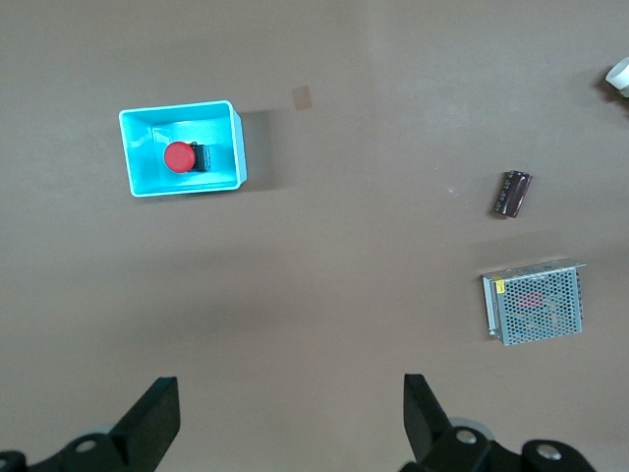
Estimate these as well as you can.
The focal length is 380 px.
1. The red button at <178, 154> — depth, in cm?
47.0 cm
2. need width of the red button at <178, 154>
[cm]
3.7 cm
